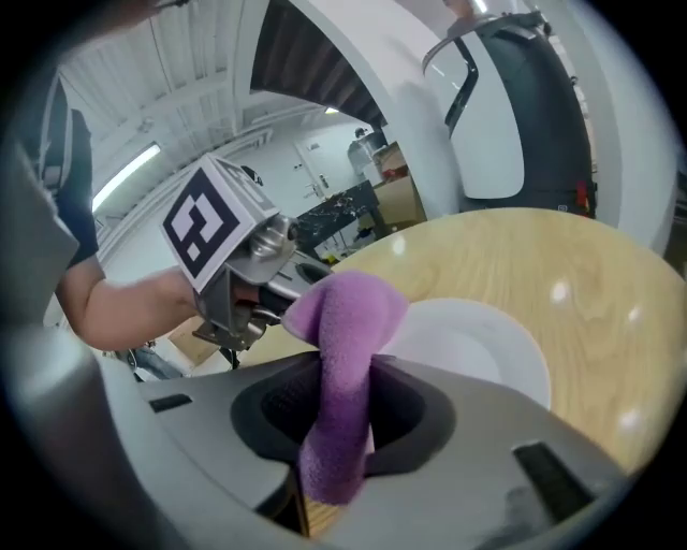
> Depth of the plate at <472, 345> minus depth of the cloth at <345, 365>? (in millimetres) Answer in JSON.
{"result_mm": 22}
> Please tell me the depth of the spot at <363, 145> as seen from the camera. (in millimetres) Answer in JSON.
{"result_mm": 1620}
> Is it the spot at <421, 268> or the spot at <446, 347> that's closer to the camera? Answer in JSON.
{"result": "spot at <446, 347>"}
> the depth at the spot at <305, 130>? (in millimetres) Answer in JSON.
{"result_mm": 2755}
